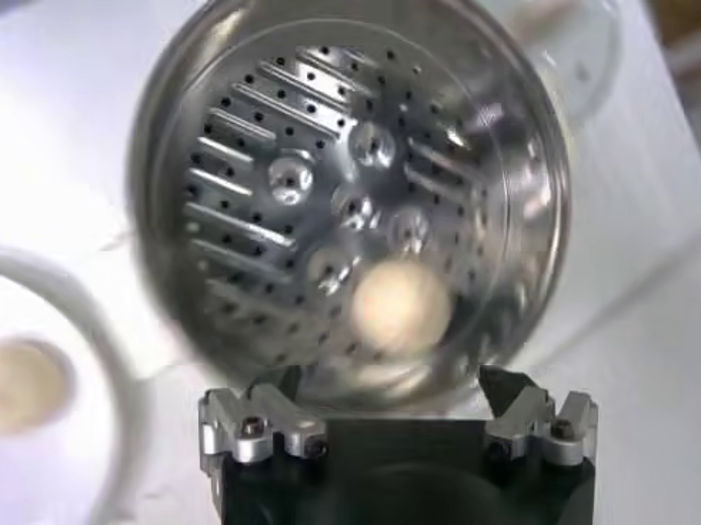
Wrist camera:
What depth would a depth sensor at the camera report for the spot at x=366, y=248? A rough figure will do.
About 15 inches.
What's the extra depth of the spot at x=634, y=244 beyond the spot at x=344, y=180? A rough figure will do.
By about 10 inches.
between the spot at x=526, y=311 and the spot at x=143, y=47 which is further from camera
That would be the spot at x=143, y=47.
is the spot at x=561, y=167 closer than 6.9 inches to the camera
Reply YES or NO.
NO
